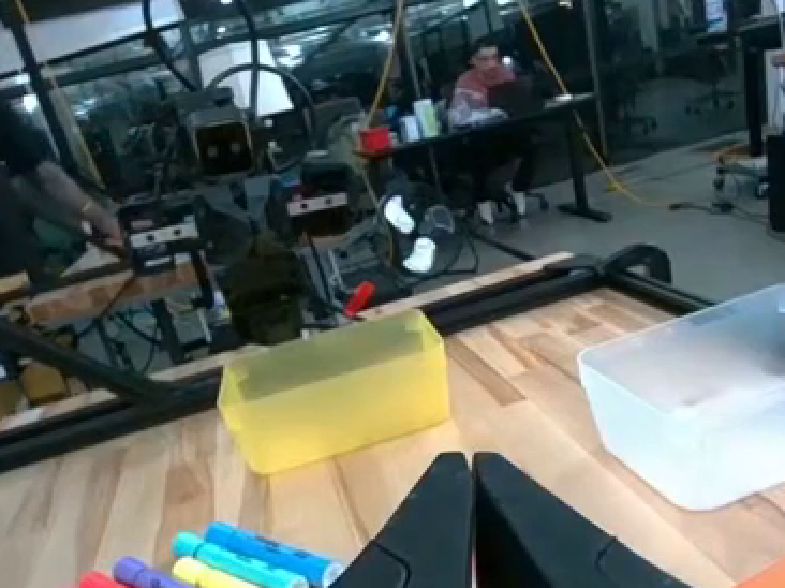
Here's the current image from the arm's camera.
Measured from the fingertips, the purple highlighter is 15 in away.
